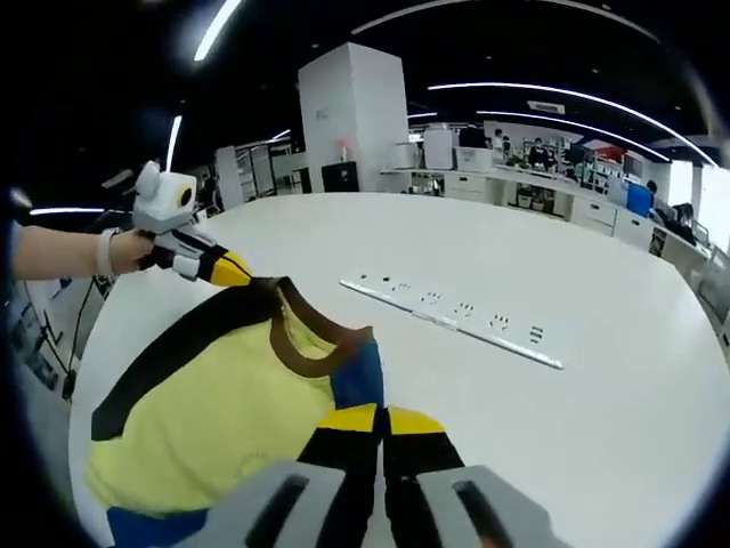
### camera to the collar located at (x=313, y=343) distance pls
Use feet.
roughly 0.7 feet

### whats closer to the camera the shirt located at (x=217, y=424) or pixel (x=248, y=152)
the shirt located at (x=217, y=424)

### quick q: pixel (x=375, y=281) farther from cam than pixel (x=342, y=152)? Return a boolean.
false

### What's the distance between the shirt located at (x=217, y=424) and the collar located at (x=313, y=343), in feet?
roughly 0.4 feet

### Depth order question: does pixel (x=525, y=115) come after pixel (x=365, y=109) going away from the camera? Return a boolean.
true

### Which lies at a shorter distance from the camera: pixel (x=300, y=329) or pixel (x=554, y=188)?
pixel (x=300, y=329)

